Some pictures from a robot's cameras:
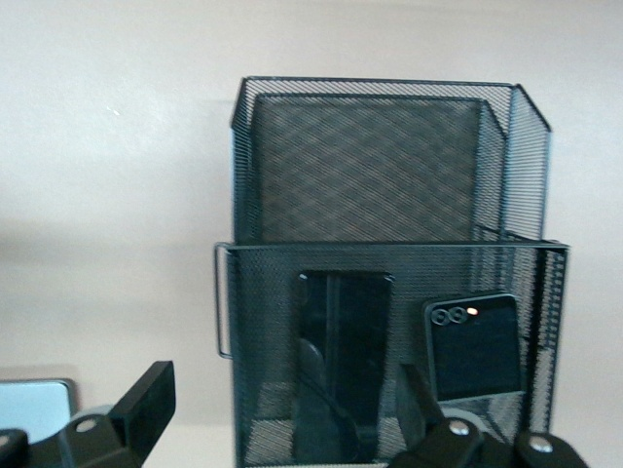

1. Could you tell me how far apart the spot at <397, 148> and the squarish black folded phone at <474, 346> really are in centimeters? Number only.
21.5
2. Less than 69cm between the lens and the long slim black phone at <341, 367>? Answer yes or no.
Yes
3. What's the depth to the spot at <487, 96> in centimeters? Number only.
40.1
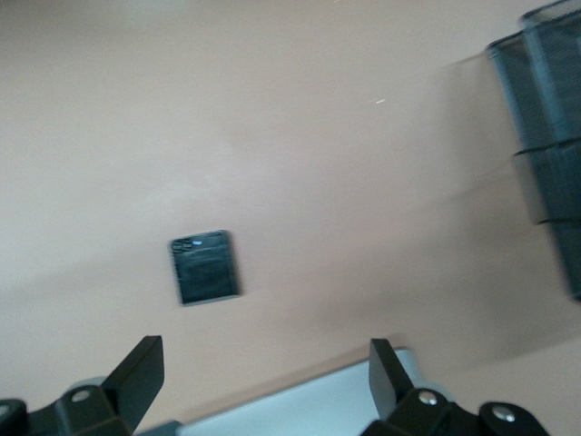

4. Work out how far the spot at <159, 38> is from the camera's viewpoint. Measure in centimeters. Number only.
43.2
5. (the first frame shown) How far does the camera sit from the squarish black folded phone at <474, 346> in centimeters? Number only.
28.8
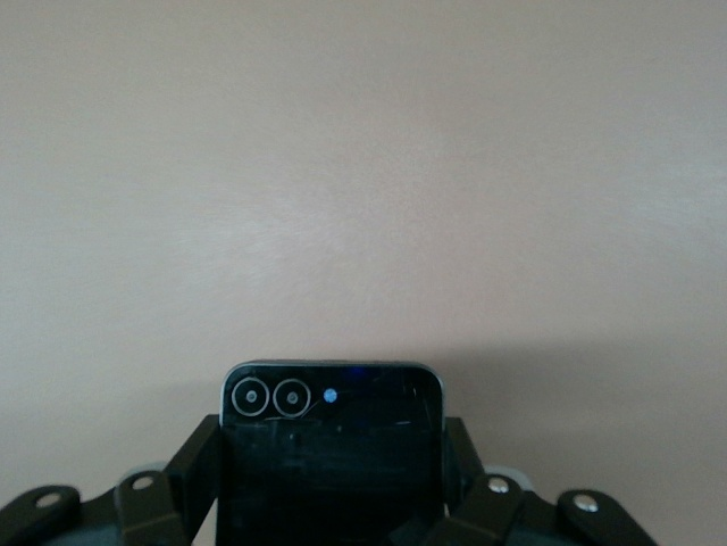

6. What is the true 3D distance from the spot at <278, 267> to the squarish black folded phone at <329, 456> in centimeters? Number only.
10.8
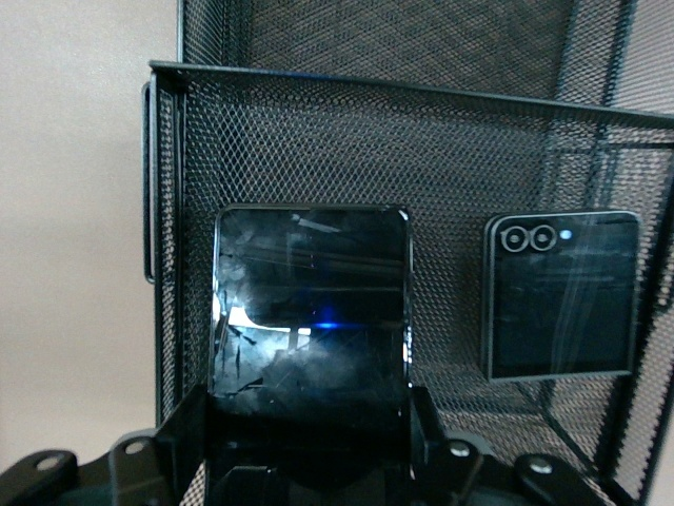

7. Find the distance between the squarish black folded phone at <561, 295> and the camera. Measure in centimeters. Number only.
19.3
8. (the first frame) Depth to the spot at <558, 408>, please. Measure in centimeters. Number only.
45.6
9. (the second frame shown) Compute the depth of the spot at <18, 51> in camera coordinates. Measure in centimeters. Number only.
43.8
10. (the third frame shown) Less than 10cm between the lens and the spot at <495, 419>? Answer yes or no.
No
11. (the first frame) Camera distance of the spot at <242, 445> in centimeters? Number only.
30.8
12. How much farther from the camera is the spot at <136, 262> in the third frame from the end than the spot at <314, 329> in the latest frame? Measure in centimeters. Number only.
29.1
